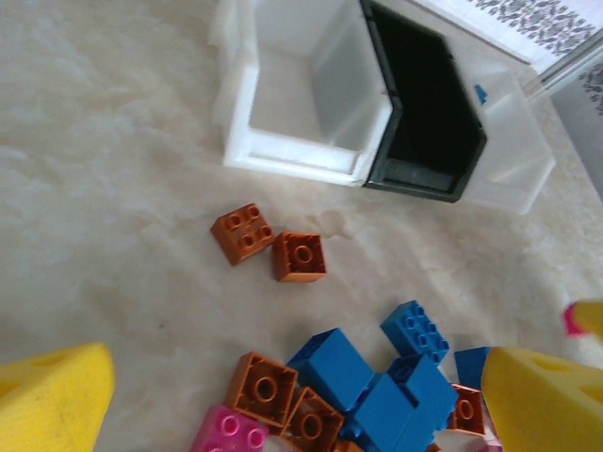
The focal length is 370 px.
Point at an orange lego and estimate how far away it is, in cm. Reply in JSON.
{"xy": [241, 231], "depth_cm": 24.8}
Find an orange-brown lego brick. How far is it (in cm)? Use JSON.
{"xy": [262, 383], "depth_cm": 21.5}
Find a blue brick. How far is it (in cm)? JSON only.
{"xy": [330, 364], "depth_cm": 22.4}
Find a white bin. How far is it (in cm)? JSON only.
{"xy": [302, 108], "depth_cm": 35.6}
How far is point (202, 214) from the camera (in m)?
0.261
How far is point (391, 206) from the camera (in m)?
0.362
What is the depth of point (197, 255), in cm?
24.7
